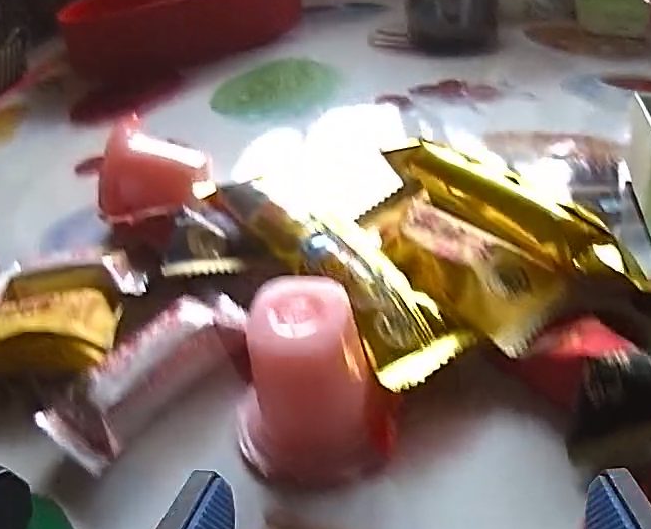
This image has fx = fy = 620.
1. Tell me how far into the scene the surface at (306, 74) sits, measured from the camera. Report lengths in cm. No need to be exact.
Roughly 39 cm from the viewpoint.
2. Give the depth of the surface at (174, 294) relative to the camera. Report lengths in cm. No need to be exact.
It's 22 cm away.
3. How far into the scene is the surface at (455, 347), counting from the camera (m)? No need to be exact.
0.17 m or so.
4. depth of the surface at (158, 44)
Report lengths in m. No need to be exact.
Approximately 0.43 m.
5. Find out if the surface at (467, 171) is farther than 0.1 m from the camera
yes
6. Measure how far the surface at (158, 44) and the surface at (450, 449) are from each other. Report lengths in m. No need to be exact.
Approximately 0.38 m.
